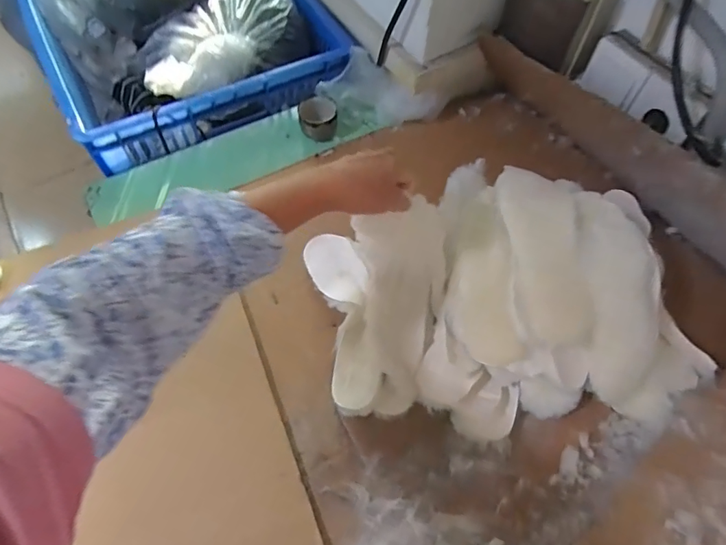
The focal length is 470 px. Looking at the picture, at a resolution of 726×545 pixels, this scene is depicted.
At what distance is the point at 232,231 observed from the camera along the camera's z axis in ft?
1.081

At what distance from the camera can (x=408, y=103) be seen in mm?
765

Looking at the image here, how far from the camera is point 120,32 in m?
0.922

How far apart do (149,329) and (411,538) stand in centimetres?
34.0

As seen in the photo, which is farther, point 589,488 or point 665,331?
point 665,331

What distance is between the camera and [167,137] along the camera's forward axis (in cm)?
75.8

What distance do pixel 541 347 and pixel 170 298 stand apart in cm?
37.1

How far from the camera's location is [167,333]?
329 millimetres

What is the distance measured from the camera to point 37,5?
879mm

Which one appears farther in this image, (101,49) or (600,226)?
(101,49)

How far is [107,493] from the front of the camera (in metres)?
0.544

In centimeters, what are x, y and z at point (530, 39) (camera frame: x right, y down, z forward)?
(25.3, -35.1, 70.2)

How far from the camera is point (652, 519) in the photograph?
1.426 ft

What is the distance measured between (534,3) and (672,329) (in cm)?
48.2

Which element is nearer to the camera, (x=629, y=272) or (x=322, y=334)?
(x=629, y=272)

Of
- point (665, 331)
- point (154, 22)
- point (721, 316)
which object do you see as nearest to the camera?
point (665, 331)

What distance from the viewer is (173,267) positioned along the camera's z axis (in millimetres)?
314

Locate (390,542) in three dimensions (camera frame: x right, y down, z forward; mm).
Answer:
(27, 274, 472)

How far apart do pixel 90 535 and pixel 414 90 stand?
72.6 cm

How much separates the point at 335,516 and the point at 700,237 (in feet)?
2.006

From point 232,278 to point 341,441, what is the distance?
268 millimetres

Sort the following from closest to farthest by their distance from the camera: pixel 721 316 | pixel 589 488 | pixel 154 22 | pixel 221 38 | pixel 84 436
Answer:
pixel 84 436
pixel 589 488
pixel 721 316
pixel 221 38
pixel 154 22

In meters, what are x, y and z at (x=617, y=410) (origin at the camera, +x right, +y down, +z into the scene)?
(0.289, 0.157, 0.527)
